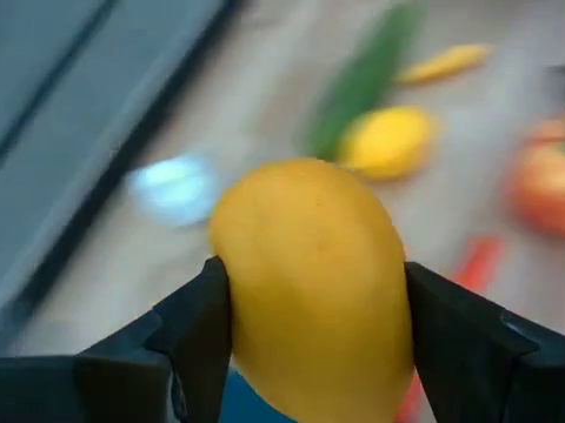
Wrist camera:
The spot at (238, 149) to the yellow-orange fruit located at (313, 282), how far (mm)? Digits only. 262
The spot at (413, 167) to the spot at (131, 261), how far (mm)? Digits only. 238
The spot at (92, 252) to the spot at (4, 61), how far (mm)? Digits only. 1967
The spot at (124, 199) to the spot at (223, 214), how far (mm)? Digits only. 266
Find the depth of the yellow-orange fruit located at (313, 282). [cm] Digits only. 9
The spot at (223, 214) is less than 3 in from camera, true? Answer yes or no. No
